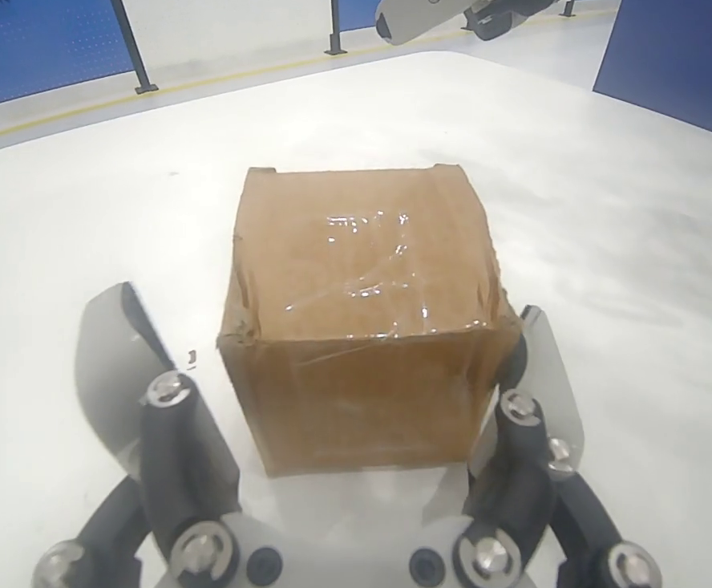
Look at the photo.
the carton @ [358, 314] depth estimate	9.6 cm
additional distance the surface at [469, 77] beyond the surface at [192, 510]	43.5 cm
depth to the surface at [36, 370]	18.2 cm
